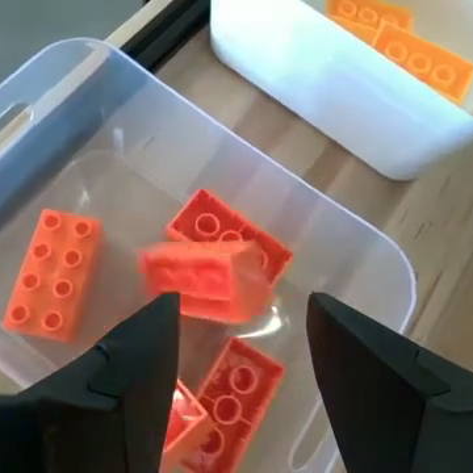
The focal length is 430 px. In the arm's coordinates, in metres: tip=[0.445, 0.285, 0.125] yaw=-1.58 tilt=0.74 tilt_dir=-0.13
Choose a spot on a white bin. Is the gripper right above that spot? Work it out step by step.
White bin: at (380, 112)
Where the gripper would land: (206, 365)
Offset right in the picture ~ 0.097 m
Offset up in the picture ~ 0.138 m
Picture right, in the arm's axes = (cos(yaw), sin(yaw)) = (cos(-1.58), sin(-1.58)) = (-0.009, -1.000)
Picture up, in the arm's axes = (-sin(yaw), cos(yaw)) = (1.000, -0.009)
Move = offset right * picture right + offset up * picture up = 0.097 * (-0.009, -1.000) + 0.138 * (1.000, -0.009) = (0.137, -0.098) m
Target = tip + move = (0.445, 0.285) + (0.137, -0.098) = (0.582, 0.187) m
Length of the move = sqrt(0.137**2 + (-0.098)**2) = 0.168 m
Lined up (within 0.02 m)? 0.168 >= 0.02, so no
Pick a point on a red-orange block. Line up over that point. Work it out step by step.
Red-orange block: at (239, 388)
Where the gripper would land: (206, 365)
Offset right in the picture ~ 0.014 m
Offset up in the picture ~ -0.013 m
Picture right, in the arm's axes = (cos(yaw), sin(yaw)) = (cos(-1.58), sin(-1.58)) = (-0.009, -1.000)
Picture up, in the arm's axes = (-sin(yaw), cos(yaw)) = (1.000, -0.009)
Move = offset right * picture right + offset up * picture up = 0.014 * (-0.009, -1.000) + (-0.013) * (1.000, -0.009) = (-0.013, -0.014) m
Target = tip + move = (0.445, 0.285) + (-0.013, -0.014) = (0.432, 0.271) m
Length of the move = sqrt((-0.013)**2 + (-0.014)**2) = 0.019 m
Already lined up (within 0.02 m)? 0.019 < 0.02, so yes
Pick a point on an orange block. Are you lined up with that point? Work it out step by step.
Orange block: at (44, 314)
Where the gripper would land: (206, 365)
Offset right in the picture ~ -0.082 m
Offset up in the picture ~ 0.021 m
Picture right, in the arm's axes = (cos(yaw), sin(yaw)) = (cos(-1.58), sin(-1.58)) = (-0.009, -1.000)
Picture up, in the arm's axes = (-sin(yaw), cos(yaw)) = (1.000, -0.009)
Move = offset right * picture right + offset up * picture up = -0.082 * (-0.009, -1.000) + 0.021 * (1.000, -0.009) = (0.022, 0.082) m
Target = tip + move = (0.445, 0.285) + (0.022, 0.082) = (0.467, 0.367) m
Length of the move = sqrt(0.022**2 + 0.082**2) = 0.085 m
Lined up (within 0.02 m)? 0.085 >= 0.02, so no
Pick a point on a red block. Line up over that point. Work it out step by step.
Red block: at (210, 271)
Where the gripper would land: (206, 365)
Offset right in the picture ~ -0.002 m
Offset up in the picture ~ 0.038 m
Picture right, in the arm's axes = (cos(yaw), sin(yaw)) = (cos(-1.58), sin(-1.58)) = (-0.009, -1.000)
Picture up, in the arm's axes = (-sin(yaw), cos(yaw)) = (1.000, -0.009)
Move = offset right * picture right + offset up * picture up = -0.002 * (-0.009, -1.000) + 0.038 * (1.000, -0.009) = (0.038, 0.002) m
Target = tip + move = (0.445, 0.285) + (0.038, 0.002) = (0.483, 0.287) m
Length of the move = sqrt(0.038**2 + 0.002**2) = 0.038 m
Already lined up (within 0.02 m)? 0.038 >= 0.02, so no
